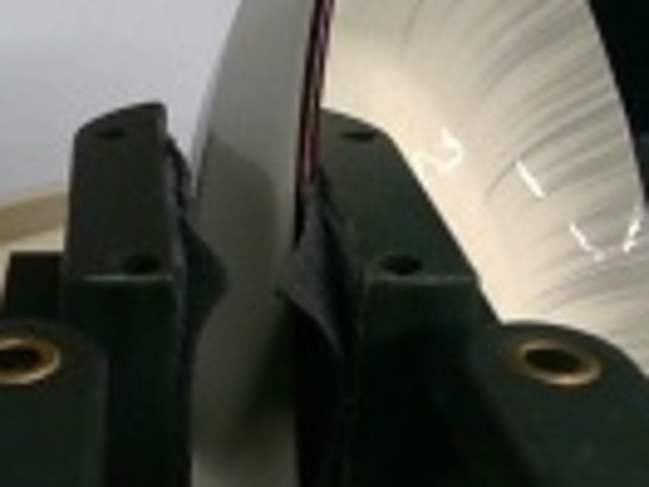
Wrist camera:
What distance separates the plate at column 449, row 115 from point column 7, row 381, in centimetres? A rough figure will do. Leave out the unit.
15
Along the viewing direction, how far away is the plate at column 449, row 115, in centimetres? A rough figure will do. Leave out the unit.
21
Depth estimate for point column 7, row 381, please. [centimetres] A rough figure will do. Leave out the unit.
7
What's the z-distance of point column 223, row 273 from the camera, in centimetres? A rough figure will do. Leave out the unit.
10
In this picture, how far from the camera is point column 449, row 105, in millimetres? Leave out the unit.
208
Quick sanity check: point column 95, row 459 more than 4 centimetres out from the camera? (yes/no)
yes
